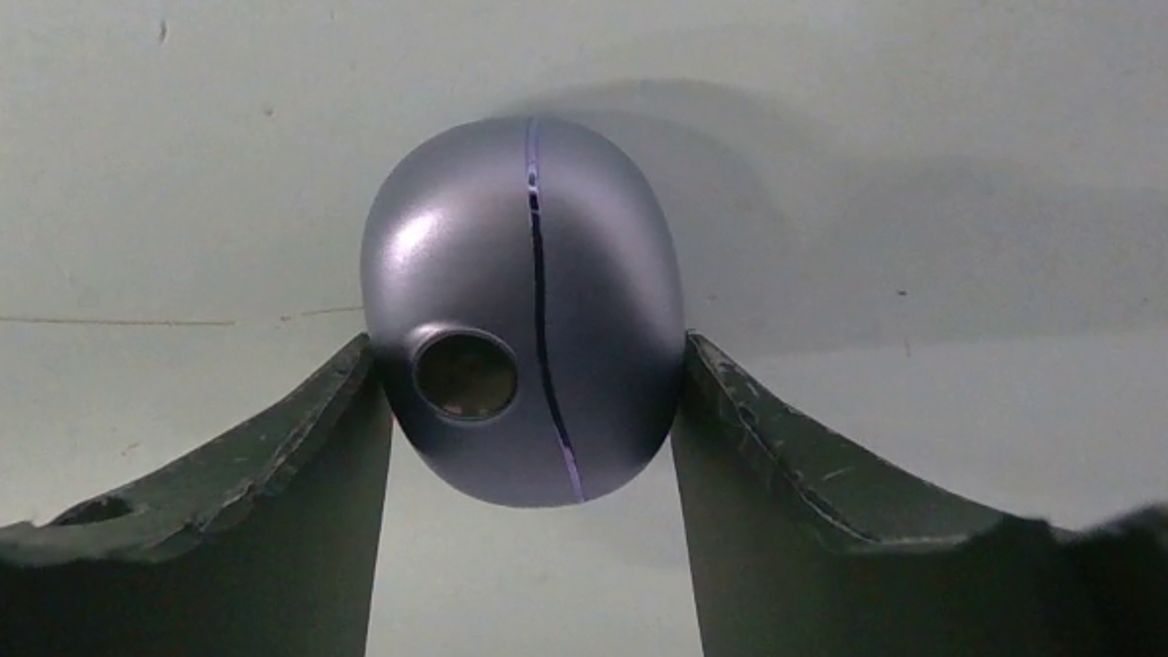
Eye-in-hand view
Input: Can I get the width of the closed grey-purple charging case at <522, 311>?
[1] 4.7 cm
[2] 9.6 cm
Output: [1]
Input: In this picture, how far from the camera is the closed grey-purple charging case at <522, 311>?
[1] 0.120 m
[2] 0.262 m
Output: [1]
